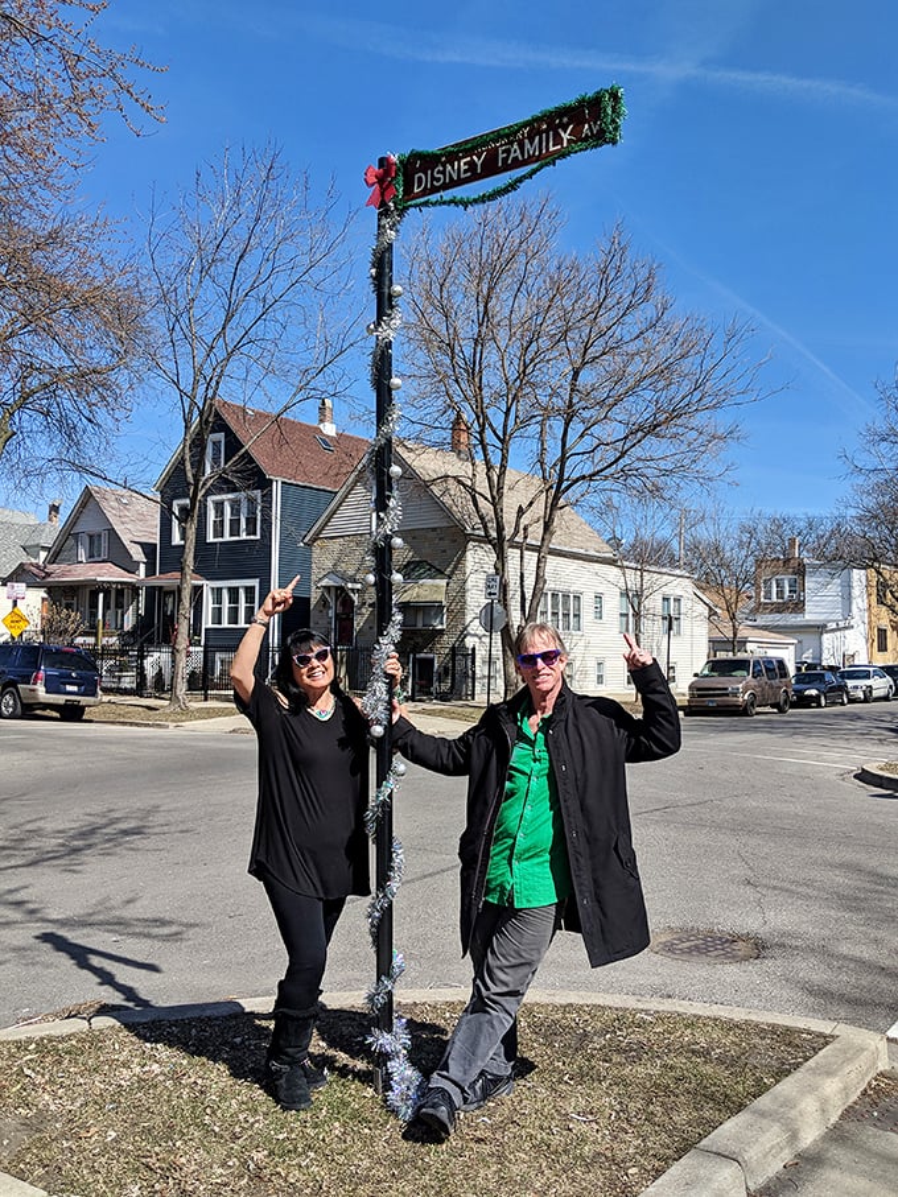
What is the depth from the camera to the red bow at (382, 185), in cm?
462.5
